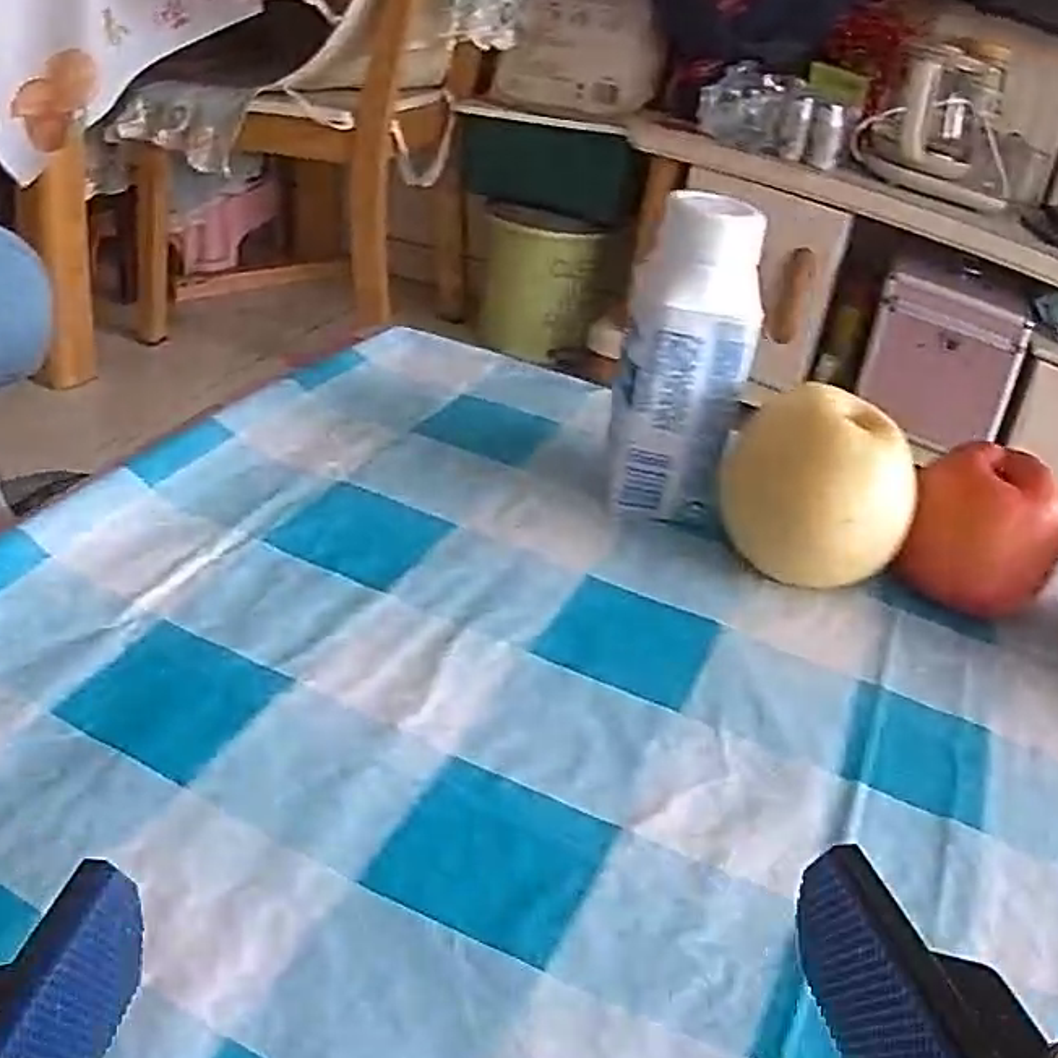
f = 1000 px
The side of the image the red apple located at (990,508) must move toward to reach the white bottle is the left.
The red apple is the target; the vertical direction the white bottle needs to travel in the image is down.
